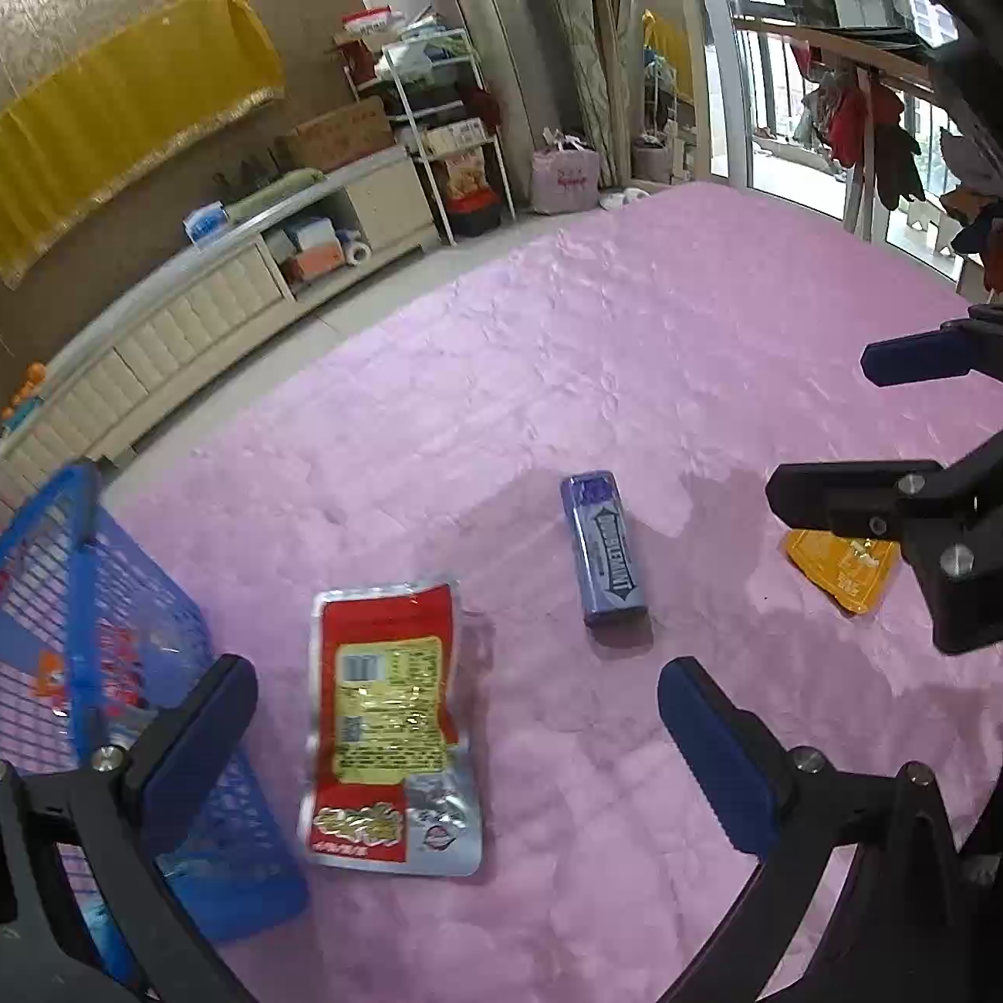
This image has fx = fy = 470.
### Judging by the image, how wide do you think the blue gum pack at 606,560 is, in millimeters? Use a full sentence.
The width of the blue gum pack at 606,560 is 26 millimeters.

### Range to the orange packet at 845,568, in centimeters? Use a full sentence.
From the viewpoint of this photo, the orange packet at 845,568 is 17.7 centimeters away.

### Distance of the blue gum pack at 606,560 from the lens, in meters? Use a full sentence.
Looking through the camera, the blue gum pack at 606,560 is about 0.210 meters away.

